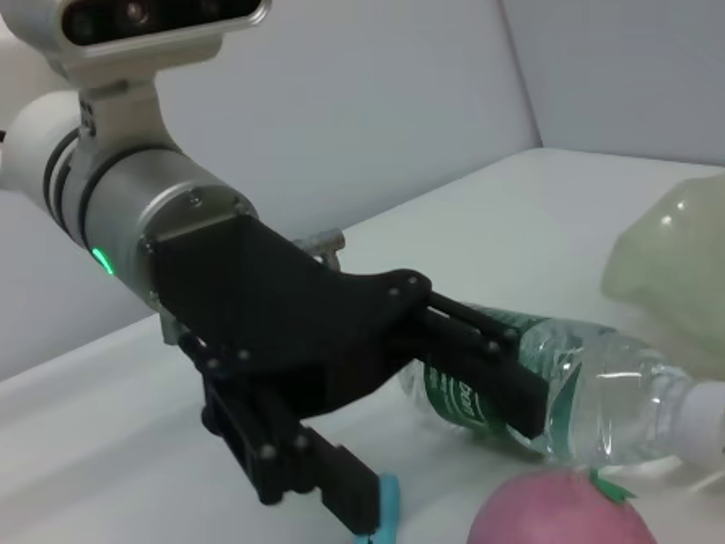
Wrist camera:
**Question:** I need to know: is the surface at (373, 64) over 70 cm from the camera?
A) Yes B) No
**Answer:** A

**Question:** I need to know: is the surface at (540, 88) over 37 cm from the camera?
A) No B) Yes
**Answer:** B

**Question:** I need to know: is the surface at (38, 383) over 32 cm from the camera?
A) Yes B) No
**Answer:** A

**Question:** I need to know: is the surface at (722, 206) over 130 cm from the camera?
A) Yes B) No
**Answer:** B

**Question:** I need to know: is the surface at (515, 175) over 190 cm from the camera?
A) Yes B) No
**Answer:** B

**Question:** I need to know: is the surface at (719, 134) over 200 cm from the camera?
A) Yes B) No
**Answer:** B

